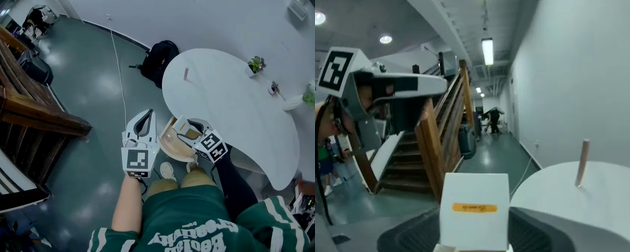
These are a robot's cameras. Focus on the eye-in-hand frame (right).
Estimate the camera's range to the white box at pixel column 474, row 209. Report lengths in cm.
about 8.3 centimeters

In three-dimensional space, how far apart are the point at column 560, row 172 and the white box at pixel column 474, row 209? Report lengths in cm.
about 34.1 centimeters

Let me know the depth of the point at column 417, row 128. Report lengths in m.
about 0.970 meters

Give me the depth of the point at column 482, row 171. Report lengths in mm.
about 1758 millimeters

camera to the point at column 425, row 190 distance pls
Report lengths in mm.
about 1273 millimeters

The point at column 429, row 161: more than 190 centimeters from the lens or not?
no

